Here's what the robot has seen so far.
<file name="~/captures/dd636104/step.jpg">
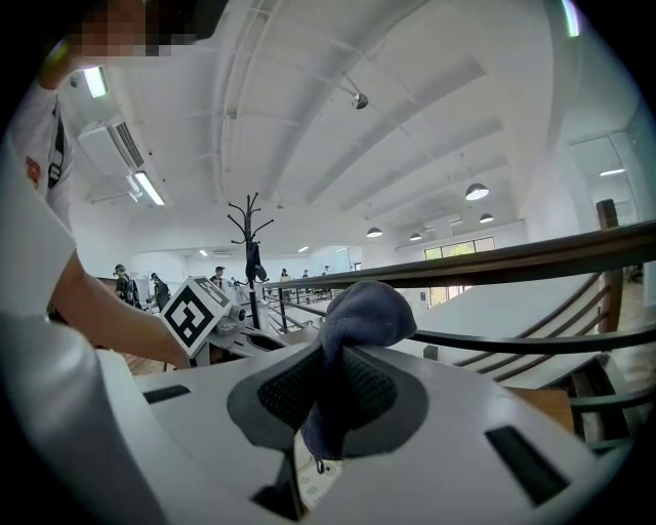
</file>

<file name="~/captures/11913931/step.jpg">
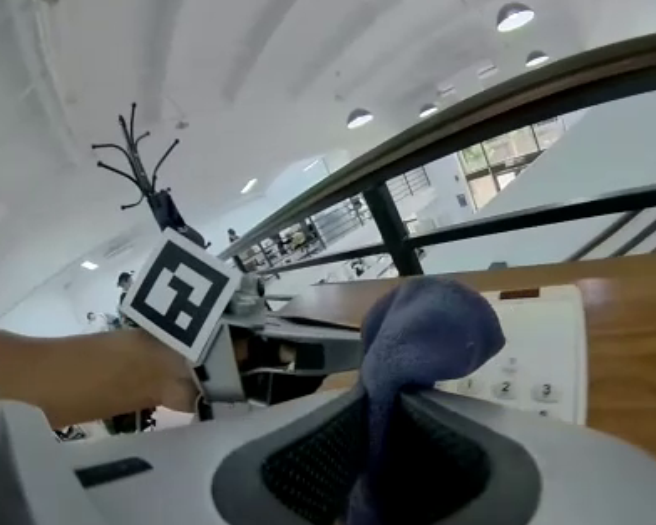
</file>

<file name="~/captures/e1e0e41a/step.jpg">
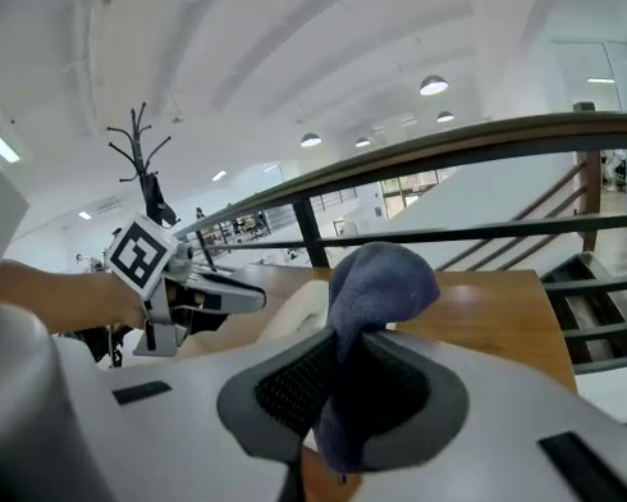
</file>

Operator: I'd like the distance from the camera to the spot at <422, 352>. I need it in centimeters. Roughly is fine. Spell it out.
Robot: seven centimetres
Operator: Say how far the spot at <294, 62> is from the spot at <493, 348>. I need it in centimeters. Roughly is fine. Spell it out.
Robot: five hundred thirty-five centimetres
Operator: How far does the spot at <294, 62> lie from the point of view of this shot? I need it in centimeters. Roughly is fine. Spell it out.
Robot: three hundred twenty-four centimetres
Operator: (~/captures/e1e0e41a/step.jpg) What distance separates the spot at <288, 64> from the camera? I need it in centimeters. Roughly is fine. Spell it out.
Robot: three hundred thirty centimetres
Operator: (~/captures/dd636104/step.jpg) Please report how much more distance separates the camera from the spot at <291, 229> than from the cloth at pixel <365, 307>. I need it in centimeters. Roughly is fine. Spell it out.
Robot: five hundred fifty-two centimetres
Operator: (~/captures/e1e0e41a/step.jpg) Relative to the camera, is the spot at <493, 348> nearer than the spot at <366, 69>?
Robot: yes
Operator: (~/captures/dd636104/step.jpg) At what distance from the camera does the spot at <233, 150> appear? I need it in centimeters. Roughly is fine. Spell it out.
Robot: two hundred fifty-nine centimetres
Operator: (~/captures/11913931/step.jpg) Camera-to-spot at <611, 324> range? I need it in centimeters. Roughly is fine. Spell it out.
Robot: sixteen centimetres
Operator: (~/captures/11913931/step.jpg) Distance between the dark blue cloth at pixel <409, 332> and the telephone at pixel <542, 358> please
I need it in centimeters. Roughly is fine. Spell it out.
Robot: fourteen centimetres
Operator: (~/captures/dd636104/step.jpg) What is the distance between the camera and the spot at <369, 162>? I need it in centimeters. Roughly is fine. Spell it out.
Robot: three hundred eighty-eight centimetres
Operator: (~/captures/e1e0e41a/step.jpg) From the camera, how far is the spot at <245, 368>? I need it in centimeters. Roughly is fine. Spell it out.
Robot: seven centimetres
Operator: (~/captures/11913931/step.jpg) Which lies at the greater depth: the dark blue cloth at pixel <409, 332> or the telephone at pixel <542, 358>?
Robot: the telephone
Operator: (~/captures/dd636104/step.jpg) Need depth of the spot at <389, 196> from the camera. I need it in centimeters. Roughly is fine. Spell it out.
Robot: five hundred thirty-three centimetres
